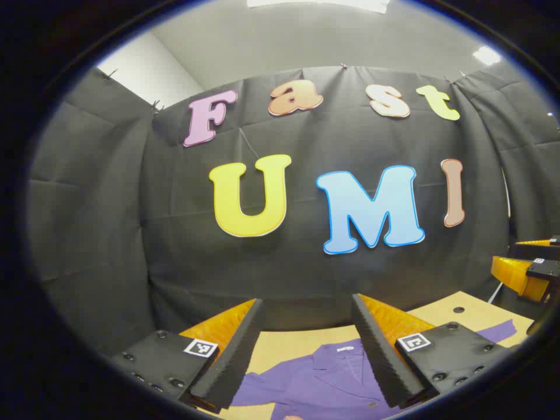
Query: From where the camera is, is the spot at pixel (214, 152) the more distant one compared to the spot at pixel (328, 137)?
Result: yes
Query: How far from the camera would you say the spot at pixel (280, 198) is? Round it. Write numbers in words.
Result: seventy-one centimetres
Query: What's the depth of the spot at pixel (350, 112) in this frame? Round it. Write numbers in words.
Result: sixty-eight centimetres
